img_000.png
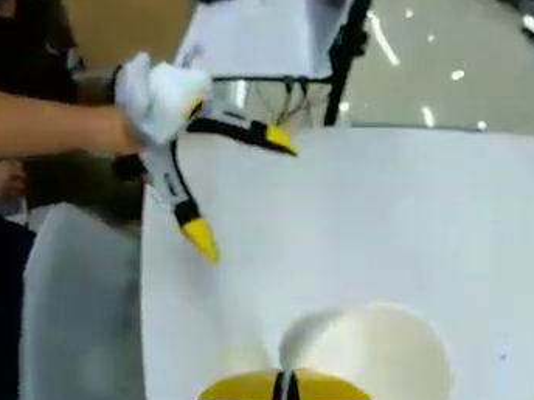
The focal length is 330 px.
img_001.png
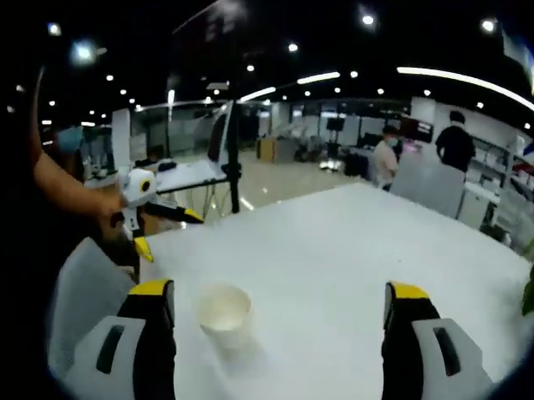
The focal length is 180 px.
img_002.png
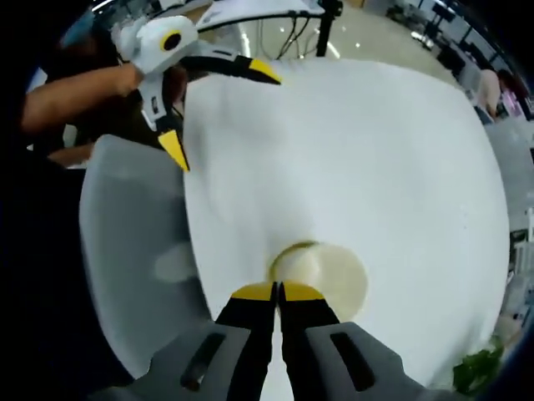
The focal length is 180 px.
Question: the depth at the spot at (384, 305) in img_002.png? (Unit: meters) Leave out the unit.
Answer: 0.23

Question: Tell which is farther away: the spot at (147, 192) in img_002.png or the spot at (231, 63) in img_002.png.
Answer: spot at (147, 192) in img_002.png

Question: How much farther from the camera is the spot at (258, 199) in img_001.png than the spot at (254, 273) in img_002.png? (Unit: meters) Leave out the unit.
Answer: 2.86

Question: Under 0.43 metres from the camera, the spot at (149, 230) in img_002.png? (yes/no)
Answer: yes

